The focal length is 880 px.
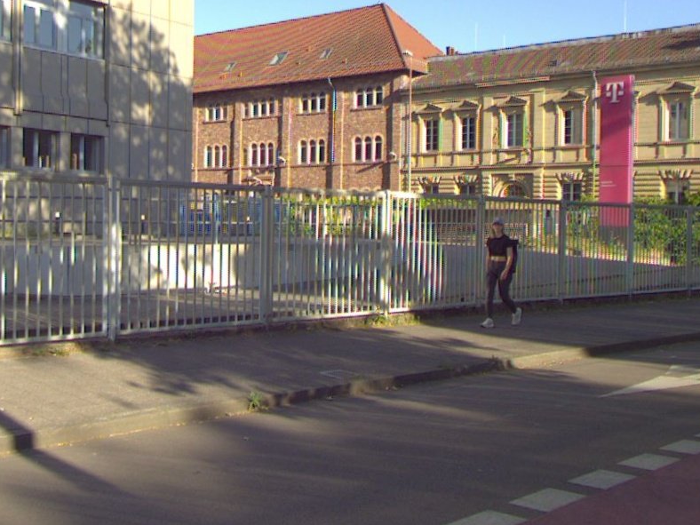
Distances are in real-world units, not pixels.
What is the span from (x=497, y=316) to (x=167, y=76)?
26309 millimetres

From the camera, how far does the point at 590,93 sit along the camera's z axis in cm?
5349

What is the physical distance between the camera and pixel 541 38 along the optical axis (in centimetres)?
5986

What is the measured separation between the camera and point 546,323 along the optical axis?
47.8ft

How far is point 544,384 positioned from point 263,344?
3.17 m

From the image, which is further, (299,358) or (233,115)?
(233,115)

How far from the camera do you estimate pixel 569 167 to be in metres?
54.5

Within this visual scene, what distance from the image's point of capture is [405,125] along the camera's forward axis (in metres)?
60.0

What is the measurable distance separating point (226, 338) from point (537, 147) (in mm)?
46856

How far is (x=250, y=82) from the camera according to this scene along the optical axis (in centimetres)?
6565

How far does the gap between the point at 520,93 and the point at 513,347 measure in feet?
150

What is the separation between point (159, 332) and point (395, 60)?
169ft

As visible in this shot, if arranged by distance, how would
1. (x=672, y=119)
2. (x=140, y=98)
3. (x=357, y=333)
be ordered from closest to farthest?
(x=357, y=333), (x=140, y=98), (x=672, y=119)

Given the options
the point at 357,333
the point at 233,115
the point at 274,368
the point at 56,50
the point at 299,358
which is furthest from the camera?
the point at 233,115

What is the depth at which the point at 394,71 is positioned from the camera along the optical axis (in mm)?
60279

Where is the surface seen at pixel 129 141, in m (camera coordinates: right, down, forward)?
(-9.23, -4.86, 35.95)

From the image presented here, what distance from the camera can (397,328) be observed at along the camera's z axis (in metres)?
12.9

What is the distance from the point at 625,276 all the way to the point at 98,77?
22999 millimetres

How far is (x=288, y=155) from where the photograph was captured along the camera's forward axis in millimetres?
64678

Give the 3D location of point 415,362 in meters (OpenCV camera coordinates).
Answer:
(0.68, 1.08, 10.28)

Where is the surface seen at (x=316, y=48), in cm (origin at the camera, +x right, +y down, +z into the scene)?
(-258, -1527, 6565)

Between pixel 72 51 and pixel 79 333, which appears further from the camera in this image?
pixel 72 51

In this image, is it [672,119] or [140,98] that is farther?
[672,119]
